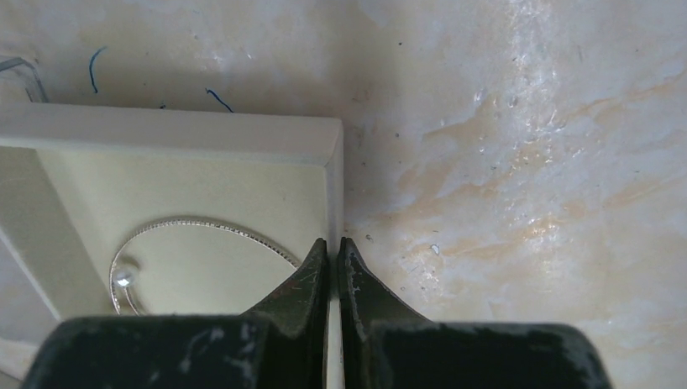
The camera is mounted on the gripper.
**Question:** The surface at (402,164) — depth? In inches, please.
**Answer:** Its depth is about 5.5 inches.

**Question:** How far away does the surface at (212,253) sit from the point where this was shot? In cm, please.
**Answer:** Somewhere near 16.5 centimeters.

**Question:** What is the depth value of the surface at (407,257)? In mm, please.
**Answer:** Maybe 169 millimeters.

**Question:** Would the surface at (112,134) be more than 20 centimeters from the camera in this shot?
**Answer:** no

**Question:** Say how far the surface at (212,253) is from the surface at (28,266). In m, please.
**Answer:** Approximately 0.074 meters.

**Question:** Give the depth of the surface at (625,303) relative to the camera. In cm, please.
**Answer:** Maybe 16.5 centimeters.

